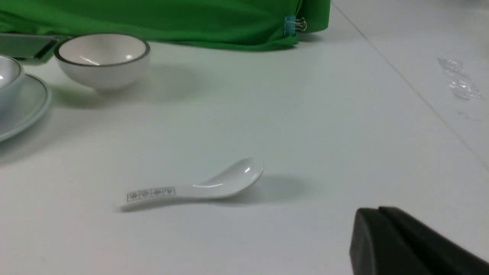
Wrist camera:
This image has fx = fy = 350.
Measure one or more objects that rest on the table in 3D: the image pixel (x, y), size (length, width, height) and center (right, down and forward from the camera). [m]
white spoon: [241, 175], [0.126, 0.026, 0.028], [-0.046, 0.044, 0.311] m

